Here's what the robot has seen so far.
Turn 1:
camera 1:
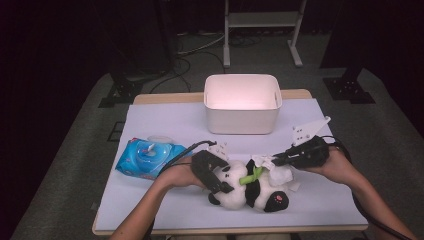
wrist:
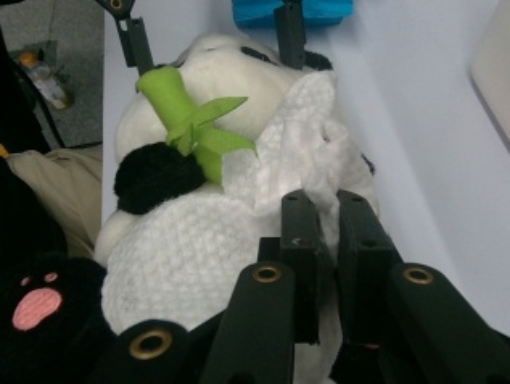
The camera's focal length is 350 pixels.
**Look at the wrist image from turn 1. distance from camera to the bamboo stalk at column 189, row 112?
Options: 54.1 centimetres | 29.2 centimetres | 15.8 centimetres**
15.8 centimetres

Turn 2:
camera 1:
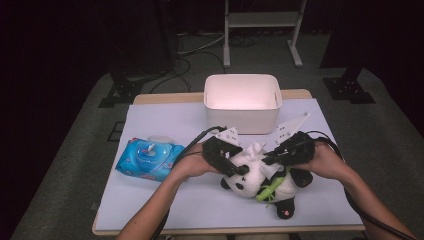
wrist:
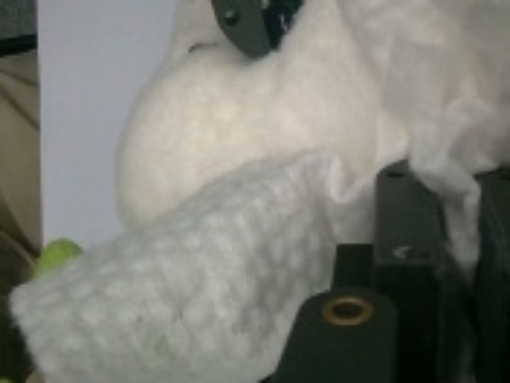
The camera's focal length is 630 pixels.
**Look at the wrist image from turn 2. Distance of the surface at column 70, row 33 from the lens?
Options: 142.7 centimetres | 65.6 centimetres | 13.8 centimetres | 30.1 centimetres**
30.1 centimetres

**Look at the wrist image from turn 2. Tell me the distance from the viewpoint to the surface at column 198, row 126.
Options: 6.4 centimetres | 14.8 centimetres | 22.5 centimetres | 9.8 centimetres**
14.8 centimetres

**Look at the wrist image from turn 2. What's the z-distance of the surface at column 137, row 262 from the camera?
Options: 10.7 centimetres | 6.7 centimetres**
10.7 centimetres

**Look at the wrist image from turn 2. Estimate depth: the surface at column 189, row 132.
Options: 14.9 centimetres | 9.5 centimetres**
14.9 centimetres

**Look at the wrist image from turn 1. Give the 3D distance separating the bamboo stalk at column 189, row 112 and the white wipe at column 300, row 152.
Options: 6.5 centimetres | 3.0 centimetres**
6.5 centimetres

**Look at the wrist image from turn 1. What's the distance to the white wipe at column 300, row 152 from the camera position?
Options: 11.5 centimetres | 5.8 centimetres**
11.5 centimetres

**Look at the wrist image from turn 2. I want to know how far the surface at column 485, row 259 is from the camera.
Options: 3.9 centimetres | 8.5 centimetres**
8.5 centimetres

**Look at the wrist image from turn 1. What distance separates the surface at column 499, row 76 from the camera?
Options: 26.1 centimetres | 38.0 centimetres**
26.1 centimetres

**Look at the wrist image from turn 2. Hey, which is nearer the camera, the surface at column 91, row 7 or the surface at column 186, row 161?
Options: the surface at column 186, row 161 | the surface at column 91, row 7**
the surface at column 186, row 161

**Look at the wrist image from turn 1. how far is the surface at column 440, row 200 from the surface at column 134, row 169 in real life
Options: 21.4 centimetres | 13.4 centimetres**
21.4 centimetres

